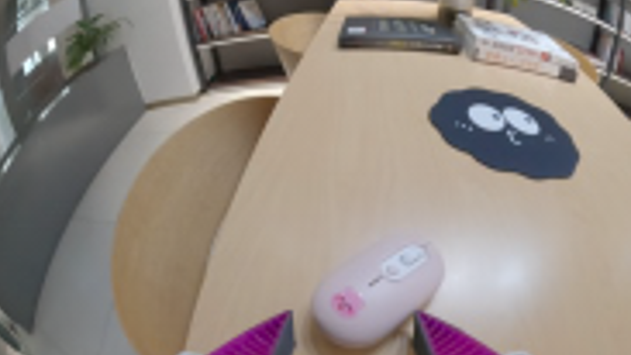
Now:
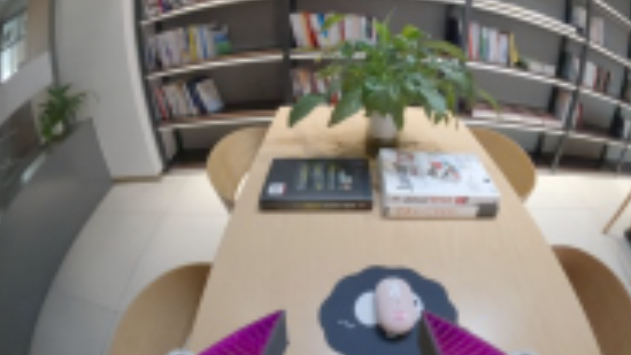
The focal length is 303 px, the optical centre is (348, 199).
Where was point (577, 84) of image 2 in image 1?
[618, 29]
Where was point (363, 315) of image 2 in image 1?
[480, 119]
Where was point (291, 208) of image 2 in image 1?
[374, 46]
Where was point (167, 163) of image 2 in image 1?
[205, 84]
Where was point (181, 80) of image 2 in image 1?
[222, 1]
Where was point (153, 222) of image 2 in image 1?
hidden
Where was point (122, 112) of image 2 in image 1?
[158, 34]
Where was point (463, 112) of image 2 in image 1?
hidden
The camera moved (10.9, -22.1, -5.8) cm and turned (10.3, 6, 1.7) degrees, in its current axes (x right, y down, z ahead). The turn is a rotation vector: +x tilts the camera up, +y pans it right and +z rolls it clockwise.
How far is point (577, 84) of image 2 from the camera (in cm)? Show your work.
In image 1: (618, 29)
Lens distortion: too large to triangulate
Estimated depth ≈ 176.1 cm
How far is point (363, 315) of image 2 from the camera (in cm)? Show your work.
In image 1: (480, 119)
Lens distortion: too large to triangulate
Estimated depth ≈ 45.1 cm
